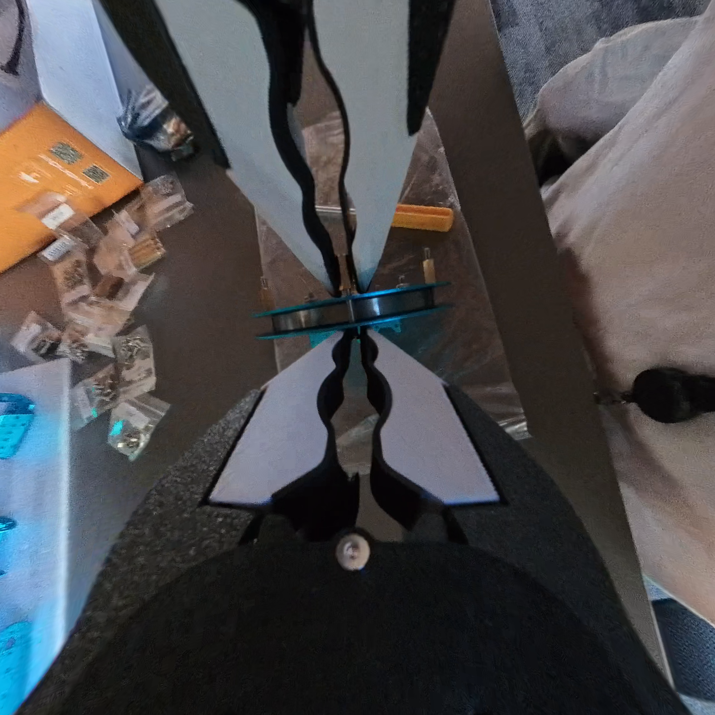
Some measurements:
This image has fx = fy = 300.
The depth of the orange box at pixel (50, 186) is 0.276 m.
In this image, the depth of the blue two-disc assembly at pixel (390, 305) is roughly 0.135 m.
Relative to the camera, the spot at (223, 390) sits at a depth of 0.258 m.
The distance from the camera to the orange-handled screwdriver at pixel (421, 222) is 0.235 m.
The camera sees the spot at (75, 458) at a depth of 0.275 m.
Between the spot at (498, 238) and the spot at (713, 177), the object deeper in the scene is the spot at (498, 238).
